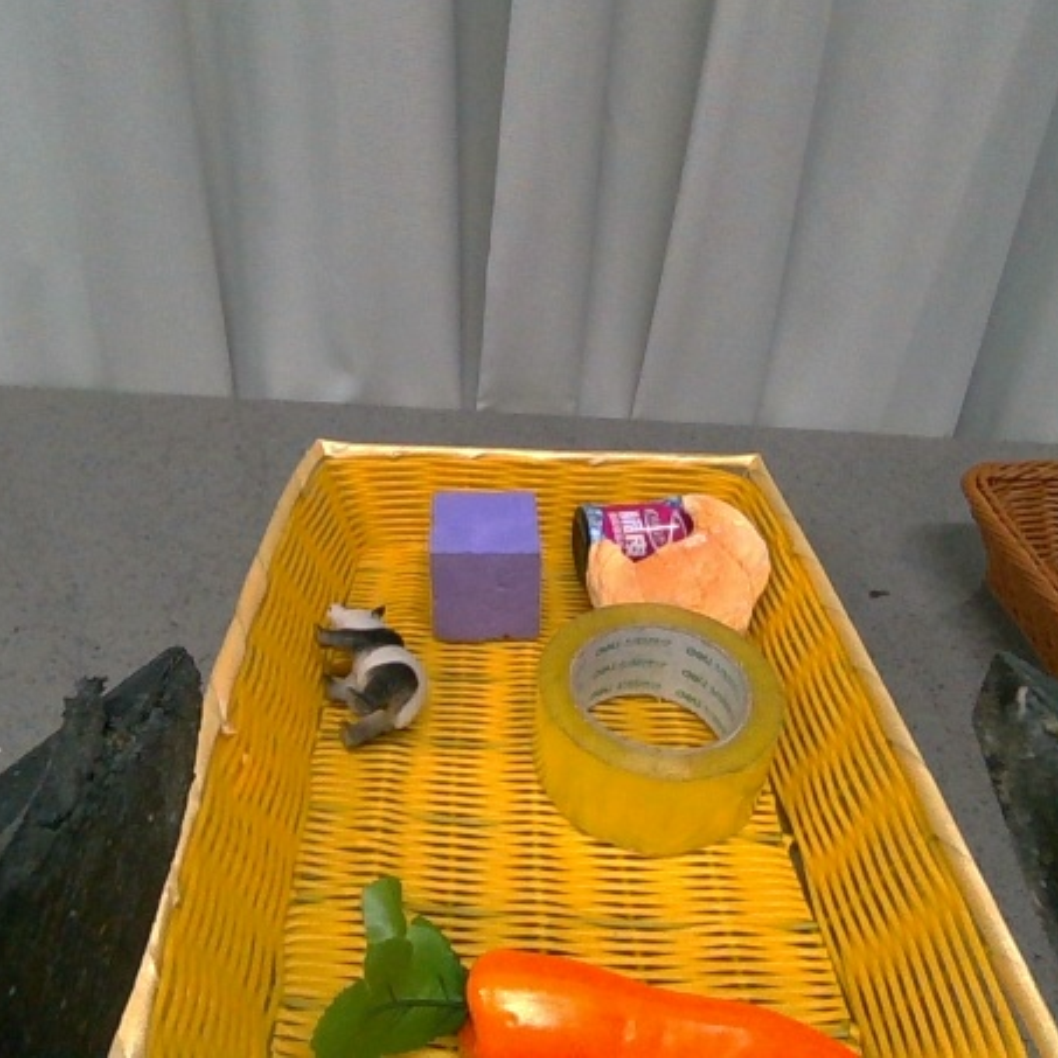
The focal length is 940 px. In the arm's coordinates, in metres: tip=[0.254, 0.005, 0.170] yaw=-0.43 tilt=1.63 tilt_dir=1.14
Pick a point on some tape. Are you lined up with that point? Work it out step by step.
Tape: pixel (648, 799)
Going straight down, the gripper lands: below the image
Gap right in the image ≈ 0.059 m
Gap up in the image ≈ 0.203 m
Image right, in the arm's axes = (cos(yaw), sin(yaw)) = (cos(-0.43), sin(-0.43)) = (0.909, -0.417)
Image up, in the arm's axes = (-sin(yaw), cos(yaw)) = (0.417, 0.909)
Move = gap right · image right + gap up · image up = 0.059 · (0.909, -0.417) + 0.203 · (0.417, 0.909) = (0.138, 0.160) m
Goal = tip + move = (0.254, 0.005) + (0.138, 0.160) = (0.392, 0.165) m
Length of the move = √(0.138² + 0.160²) = 0.211 m
Lined up (within 0.02 m)? 0.211 ≥ 0.02, so no
